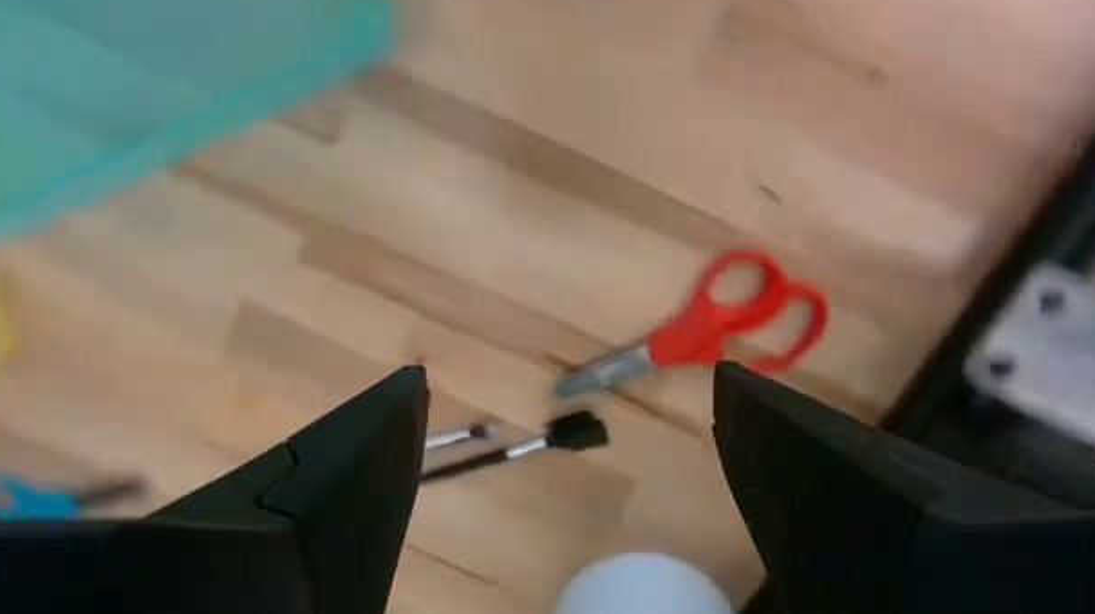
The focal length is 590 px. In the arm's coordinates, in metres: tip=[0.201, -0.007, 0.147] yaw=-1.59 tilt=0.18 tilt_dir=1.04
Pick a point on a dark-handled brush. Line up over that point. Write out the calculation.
Dark-handled brush: at (577, 432)
Where the gripper would land: (606, 239)
Offset right in the image ≈ -0.010 m
Offset up in the image ≈ -0.093 m
Image right, in the arm's axes = (cos(yaw), sin(yaw)) = (cos(-1.59), sin(-1.59)) = (-0.019, -1.000)
Image up, in the arm's axes = (-sin(yaw), cos(yaw)) = (1.000, -0.019)
Move = offset right · image right + offset up · image up = -0.010 · (-0.019, -1.000) + (-0.093) · (1.000, -0.019) = (-0.093, 0.012) m
Target = tip + move = (0.201, -0.007) + (-0.093, 0.012) = (0.108, 0.005) m
Length of the move = √((-0.093)² + 0.012²) = 0.094 m
Lined up to begin with (within 0.02 m)? 0.094 ≥ 0.02, so no
